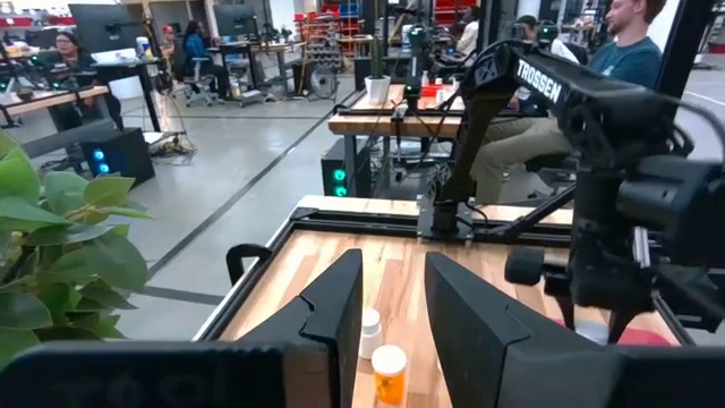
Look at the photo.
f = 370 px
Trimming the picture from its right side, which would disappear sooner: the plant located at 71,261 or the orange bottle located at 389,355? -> the orange bottle
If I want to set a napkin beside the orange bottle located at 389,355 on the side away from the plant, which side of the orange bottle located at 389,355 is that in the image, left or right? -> right
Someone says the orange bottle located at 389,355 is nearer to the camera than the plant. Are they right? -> no
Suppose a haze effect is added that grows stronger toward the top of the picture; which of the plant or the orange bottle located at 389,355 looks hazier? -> the plant
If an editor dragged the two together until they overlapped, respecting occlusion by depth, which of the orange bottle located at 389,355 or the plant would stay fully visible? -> the plant
